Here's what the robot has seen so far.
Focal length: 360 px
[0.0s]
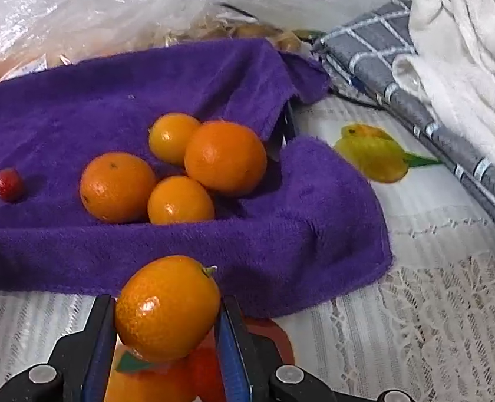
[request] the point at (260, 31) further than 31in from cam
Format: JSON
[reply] {"result": false}
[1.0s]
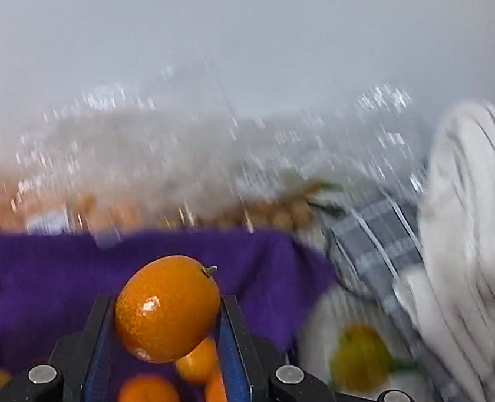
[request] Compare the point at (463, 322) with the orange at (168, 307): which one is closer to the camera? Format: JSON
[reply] {"result": "orange at (168, 307)"}
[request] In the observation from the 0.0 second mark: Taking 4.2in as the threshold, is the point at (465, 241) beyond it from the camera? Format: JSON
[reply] {"result": true}
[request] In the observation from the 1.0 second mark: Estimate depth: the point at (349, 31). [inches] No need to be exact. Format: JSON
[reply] {"result_in": 14}
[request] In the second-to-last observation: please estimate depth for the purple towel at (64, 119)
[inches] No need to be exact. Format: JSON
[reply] {"result_in": 11}
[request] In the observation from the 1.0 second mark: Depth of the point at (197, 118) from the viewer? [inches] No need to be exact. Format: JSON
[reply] {"result_in": 13}
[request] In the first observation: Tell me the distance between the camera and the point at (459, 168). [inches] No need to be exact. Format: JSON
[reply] {"result_in": 8}
